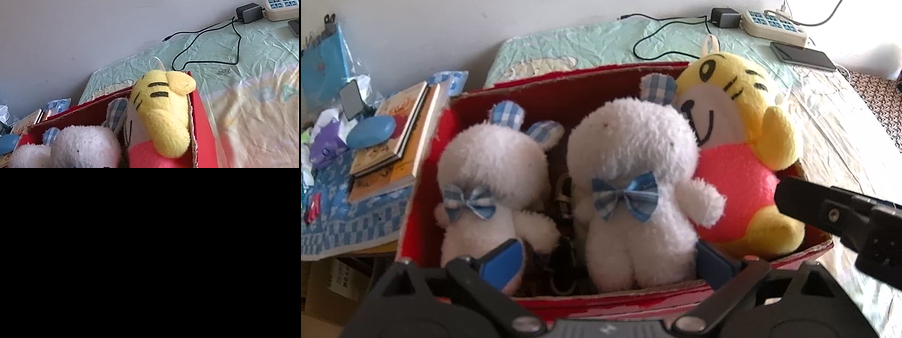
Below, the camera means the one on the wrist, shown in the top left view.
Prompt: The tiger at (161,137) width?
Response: 5.2 centimeters

